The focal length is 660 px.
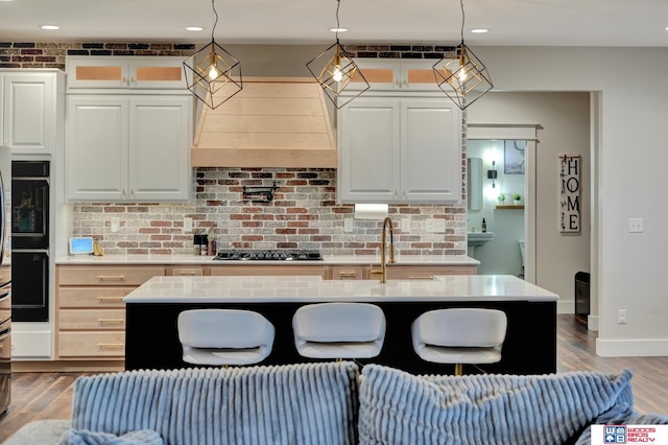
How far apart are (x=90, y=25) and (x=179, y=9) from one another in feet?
2.96

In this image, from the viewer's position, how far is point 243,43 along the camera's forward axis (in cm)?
557

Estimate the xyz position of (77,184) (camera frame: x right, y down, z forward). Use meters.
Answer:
(-2.08, -0.31, 5.32)

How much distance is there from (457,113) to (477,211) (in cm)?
409

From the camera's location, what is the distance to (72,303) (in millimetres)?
5098

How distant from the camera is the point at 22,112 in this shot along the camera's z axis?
5.15m

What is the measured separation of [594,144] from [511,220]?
10.8 feet

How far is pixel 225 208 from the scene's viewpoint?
5.74 meters

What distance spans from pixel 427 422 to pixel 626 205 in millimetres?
4606

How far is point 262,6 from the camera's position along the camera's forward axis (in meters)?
4.44

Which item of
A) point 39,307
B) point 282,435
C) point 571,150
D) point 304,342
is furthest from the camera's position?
point 571,150

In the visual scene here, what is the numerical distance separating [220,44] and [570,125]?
429cm

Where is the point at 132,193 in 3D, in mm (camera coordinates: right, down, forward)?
(-1647, -234, 5355)

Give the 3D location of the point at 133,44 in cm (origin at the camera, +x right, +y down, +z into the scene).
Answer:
(-170, -151, 557)

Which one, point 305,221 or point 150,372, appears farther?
point 305,221

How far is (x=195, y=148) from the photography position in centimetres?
528

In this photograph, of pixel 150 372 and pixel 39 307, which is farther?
pixel 39 307

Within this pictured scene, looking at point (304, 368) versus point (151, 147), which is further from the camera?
point (151, 147)

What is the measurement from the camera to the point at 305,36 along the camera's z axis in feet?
17.5

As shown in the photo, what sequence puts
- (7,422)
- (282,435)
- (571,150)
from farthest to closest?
(571,150), (7,422), (282,435)

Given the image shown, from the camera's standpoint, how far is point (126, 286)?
16.7 ft

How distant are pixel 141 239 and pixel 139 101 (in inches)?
46.7

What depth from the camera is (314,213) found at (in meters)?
5.77
